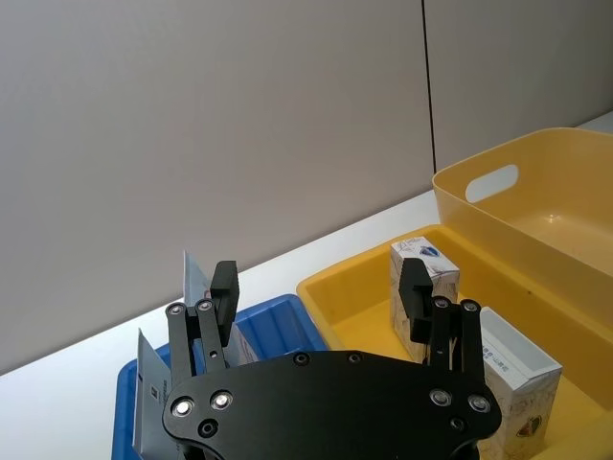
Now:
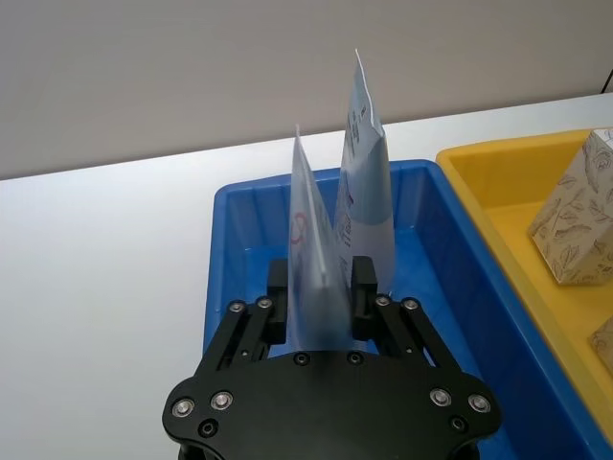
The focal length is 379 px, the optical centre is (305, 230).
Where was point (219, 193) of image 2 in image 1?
[122, 372]
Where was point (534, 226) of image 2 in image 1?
[392, 320]
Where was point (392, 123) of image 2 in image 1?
[279, 255]
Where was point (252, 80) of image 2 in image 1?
[147, 257]
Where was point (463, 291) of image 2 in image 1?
hidden
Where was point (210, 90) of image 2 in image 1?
[111, 275]
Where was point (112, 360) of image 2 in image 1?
out of view
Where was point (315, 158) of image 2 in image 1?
hidden
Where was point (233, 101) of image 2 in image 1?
[134, 277]
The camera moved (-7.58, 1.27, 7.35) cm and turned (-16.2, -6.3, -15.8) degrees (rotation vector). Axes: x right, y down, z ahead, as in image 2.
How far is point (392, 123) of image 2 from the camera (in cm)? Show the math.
In image 1: (279, 255)
Lens distortion: small
Without the rotation = (279, 255) rotated by (16.2, 6.3, 15.8) degrees = (329, 145)
Parallax in x = 329 − 392 = -63 px
Pixels from centre = 329 − 305 = 24 px
Depth = (focal length × move right − pixels from centre × move ahead) / parallax = (379 × (-7.58) − 24 × 7.35) / (-63) = (-2872.82 − 176.4) / (-63) = -3049.22 / (-63) = 48.4 cm
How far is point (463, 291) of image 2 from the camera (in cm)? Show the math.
In image 1: hidden, so can't triangulate
Estimated depth ≈ 25.8 cm
